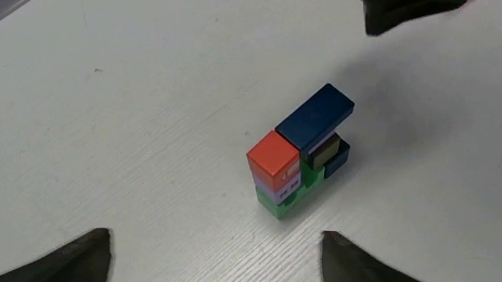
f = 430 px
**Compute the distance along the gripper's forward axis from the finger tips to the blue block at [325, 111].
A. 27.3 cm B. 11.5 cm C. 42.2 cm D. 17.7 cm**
D

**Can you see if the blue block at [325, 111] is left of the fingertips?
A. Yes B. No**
B

